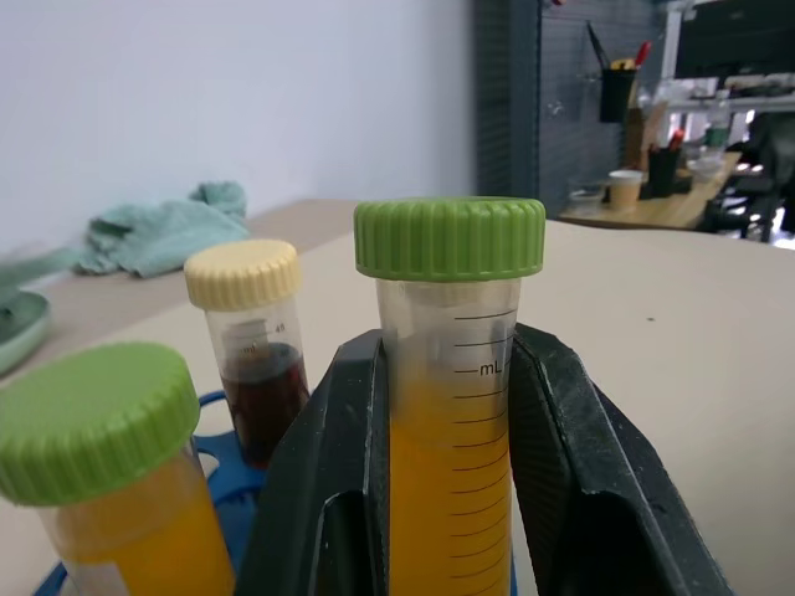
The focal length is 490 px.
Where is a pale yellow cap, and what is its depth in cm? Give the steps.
Pixel: (250, 273)
Edge pixels: (186, 285), (298, 265)
Apparent span = √((298 − 186)² + (285 − 265)²) = 114 px
Actual span ≈ 3.3 cm
Depth = focal length × actual span ÷ apparent span = 490 × 3.3 ÷ 114 = 14.2 cm
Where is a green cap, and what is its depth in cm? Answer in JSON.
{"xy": [95, 419], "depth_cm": 8.0}
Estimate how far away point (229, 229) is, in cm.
56.6
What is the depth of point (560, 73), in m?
0.965
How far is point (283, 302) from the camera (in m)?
0.150
